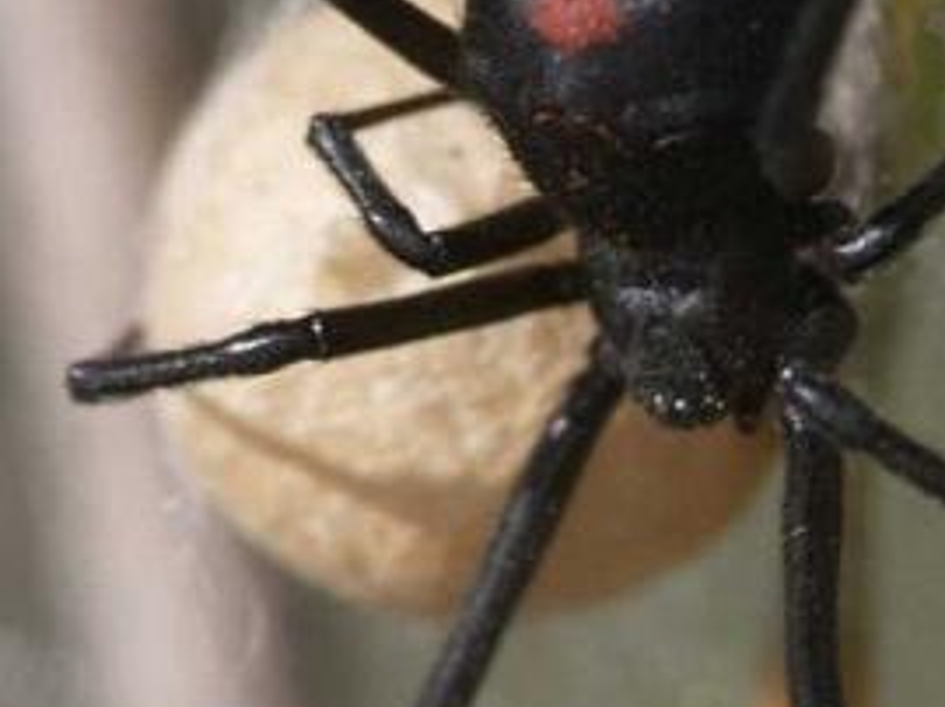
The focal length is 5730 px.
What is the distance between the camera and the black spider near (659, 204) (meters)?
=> 0.110 m
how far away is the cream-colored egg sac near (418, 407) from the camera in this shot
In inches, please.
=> 4.2 in
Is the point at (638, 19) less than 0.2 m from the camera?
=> Yes
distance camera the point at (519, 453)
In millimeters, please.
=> 106 mm
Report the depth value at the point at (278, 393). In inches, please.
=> 4.1 in
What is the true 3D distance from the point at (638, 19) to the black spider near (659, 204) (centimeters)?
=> 0.6 cm
